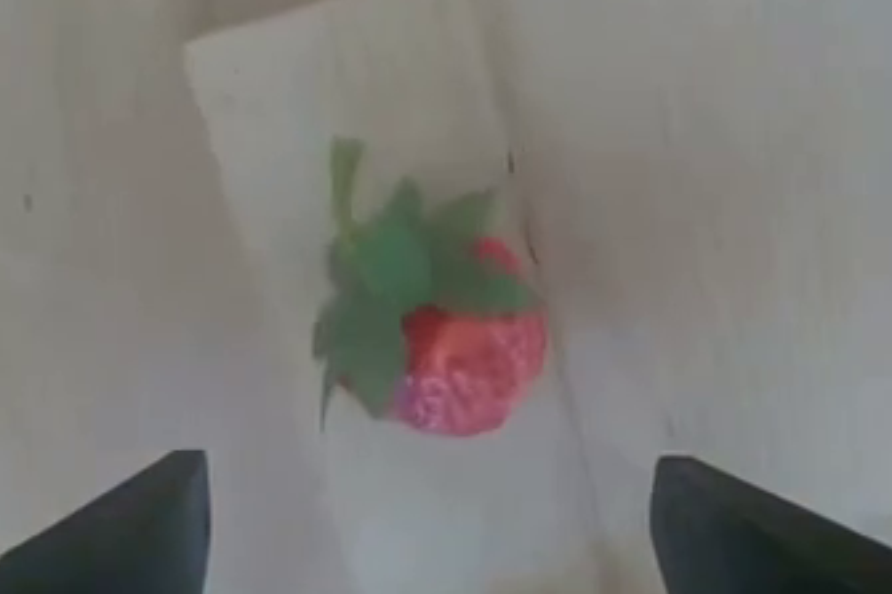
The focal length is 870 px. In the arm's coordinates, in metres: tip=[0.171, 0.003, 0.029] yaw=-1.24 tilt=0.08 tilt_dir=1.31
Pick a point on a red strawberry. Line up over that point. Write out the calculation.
Red strawberry: pixel (448, 355)
Going straight down, the gripper lands at: (428, 458)
Gap right in the image ≈ 0.002 m
Gap up in the image ≈ 0.017 m
Image right, in the arm's axes = (cos(yaw), sin(yaw)) = (cos(-1.24), sin(-1.24)) = (0.325, -0.946)
Image up, in the arm's axes = (-sin(yaw), cos(yaw)) = (0.946, 0.325)
Move = gap right · image right + gap up · image up = 0.002 · (0.325, -0.946) + 0.017 · (0.946, 0.325) = (0.017, 0.004) m
Target = tip + move = (0.171, 0.003) + (0.017, 0.004) = (0.188, 0.007) m
Length of the move = √(0.017² + 0.004²) = 0.017 m
Lined up before the move (within 0.02 m)? 0.017 < 0.02, so yes
